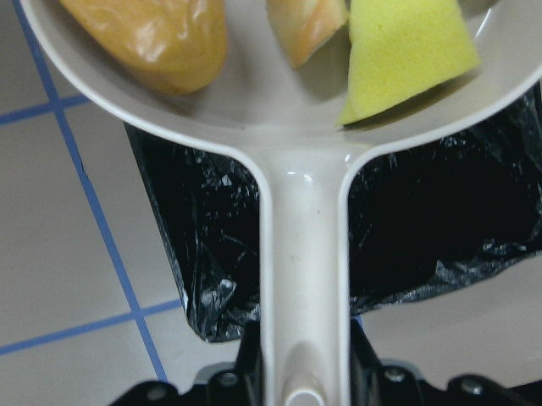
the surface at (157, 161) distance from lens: 12 inches
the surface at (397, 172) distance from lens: 12 inches
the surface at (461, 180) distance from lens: 12 inches
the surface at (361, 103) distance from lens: 8 inches
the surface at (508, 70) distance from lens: 7 inches
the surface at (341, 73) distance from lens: 8 inches
